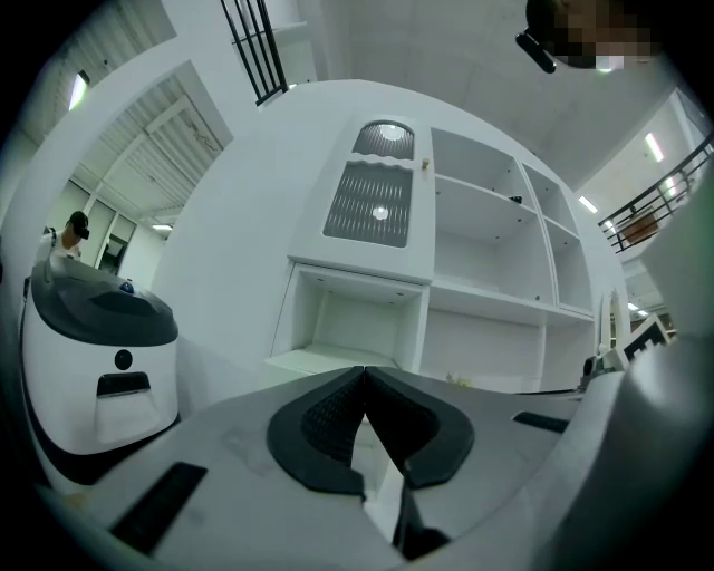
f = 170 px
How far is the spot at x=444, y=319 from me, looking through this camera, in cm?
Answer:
The image puts the spot at x=444, y=319 at a depth of 53 centimeters.
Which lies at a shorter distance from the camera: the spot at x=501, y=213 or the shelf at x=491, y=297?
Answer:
In this photo, of the spot at x=501, y=213 and the shelf at x=491, y=297, the one closer to the camera is the shelf at x=491, y=297.
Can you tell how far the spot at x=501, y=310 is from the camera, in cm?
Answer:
The spot at x=501, y=310 is at a depth of 39 centimeters.
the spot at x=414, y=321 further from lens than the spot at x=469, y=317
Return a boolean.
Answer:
False
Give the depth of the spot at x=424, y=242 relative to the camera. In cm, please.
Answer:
The spot at x=424, y=242 has a depth from the camera of 32 centimeters.
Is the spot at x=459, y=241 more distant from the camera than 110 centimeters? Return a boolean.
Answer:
False
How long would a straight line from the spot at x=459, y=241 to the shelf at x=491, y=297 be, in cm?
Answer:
From the spot at x=459, y=241 to the shelf at x=491, y=297 it is 37 centimeters.
